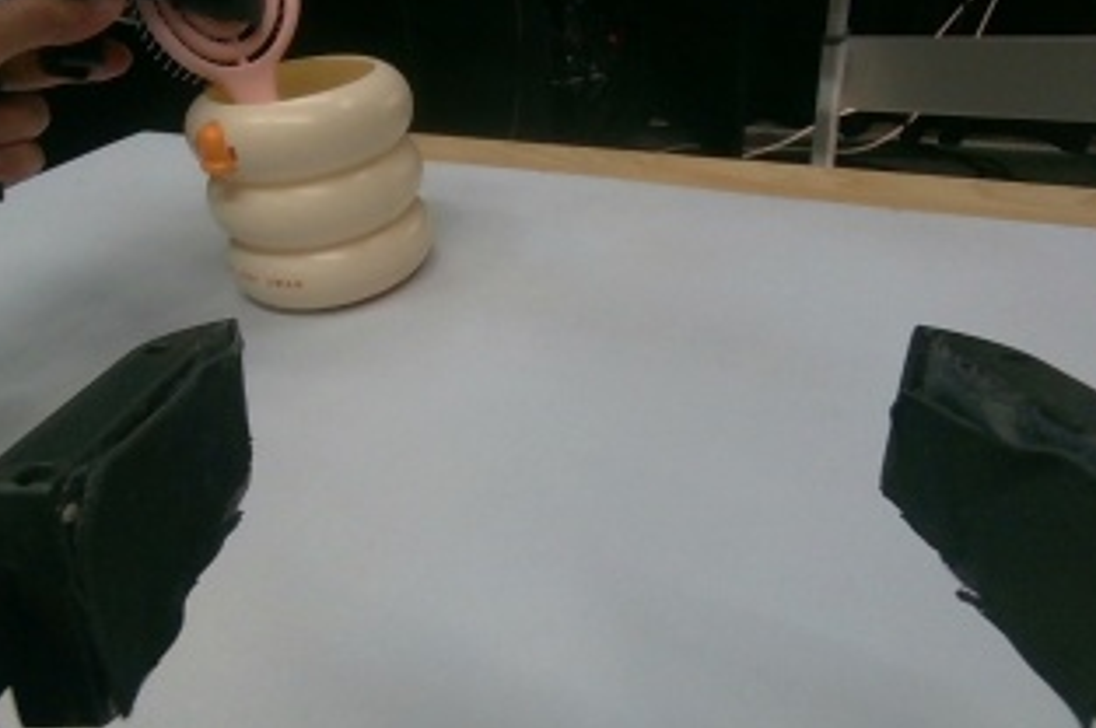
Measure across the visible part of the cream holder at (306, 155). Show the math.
True size ≈ 9.3 cm
Opposite edges: (216, 215), (413, 152)
Apparent size = √((413 − 216)² + (215 − 152)²) = 207 px
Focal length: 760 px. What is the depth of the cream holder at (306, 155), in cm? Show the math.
Depth = focal length × true size / apparent size = 760 × 9.3 / 207 = 34.1 cm
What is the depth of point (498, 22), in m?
1.500
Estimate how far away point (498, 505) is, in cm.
24.2
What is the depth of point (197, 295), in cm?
39.1
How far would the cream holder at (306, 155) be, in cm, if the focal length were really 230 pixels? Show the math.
Depth = focal length × true size / apparent size = 230 × 9.3 / 207 = 10.3 cm
